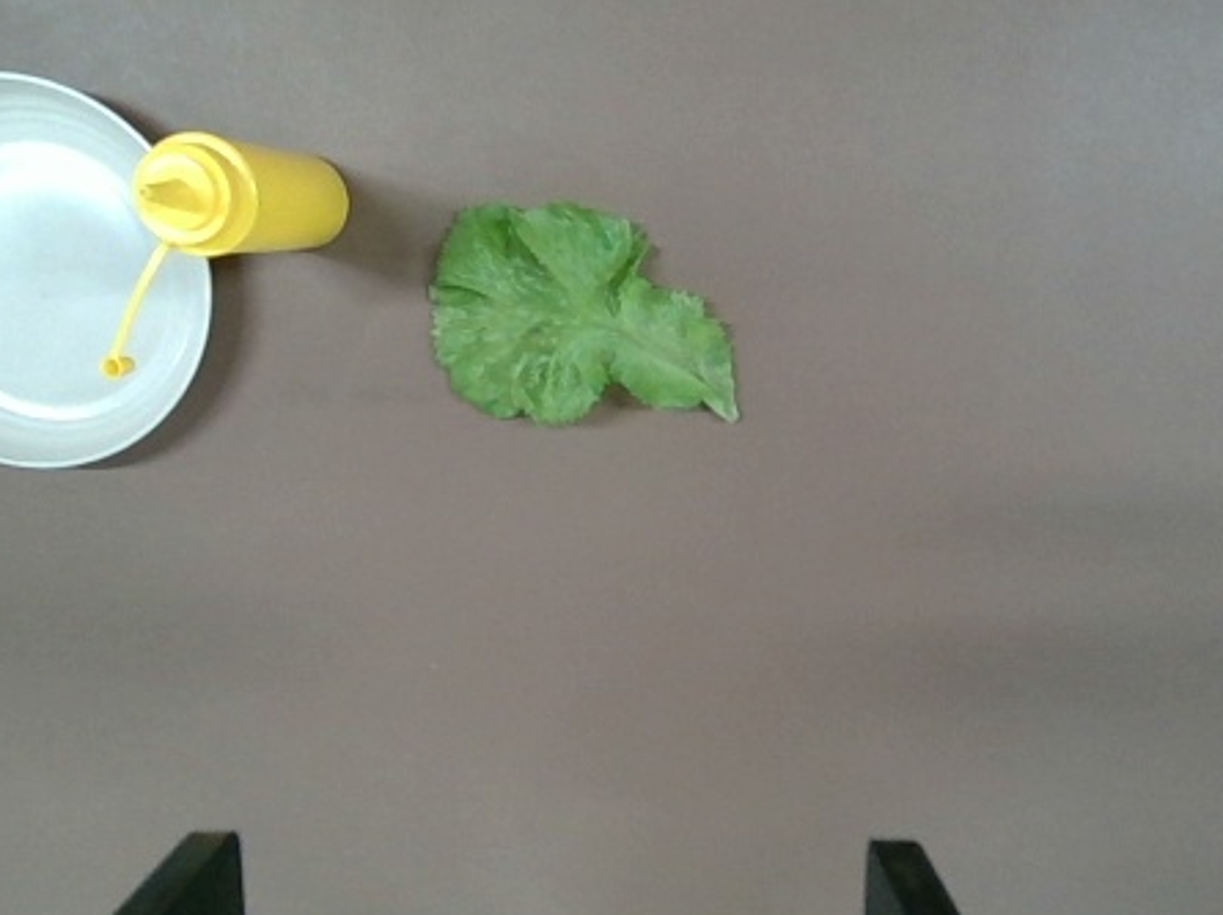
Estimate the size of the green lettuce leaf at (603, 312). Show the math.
True span ≈ 14.0 cm
Edges: (435, 318), (704, 309)
Span in the image = √((704 − 435)² + (318 − 309)²) = 269 px
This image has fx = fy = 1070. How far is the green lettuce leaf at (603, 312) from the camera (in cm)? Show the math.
Distance = focal length × true span ÷ span in the image = 1070 × 14.0 ÷ 269 = 55.7 cm
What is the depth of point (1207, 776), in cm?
60.2
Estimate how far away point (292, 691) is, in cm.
61.1
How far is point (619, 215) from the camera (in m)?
0.543
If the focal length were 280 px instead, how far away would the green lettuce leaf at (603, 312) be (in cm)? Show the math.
Distance = focal length × true span ÷ span in the image = 280 × 14.0 ÷ 269 = 14.6 cm
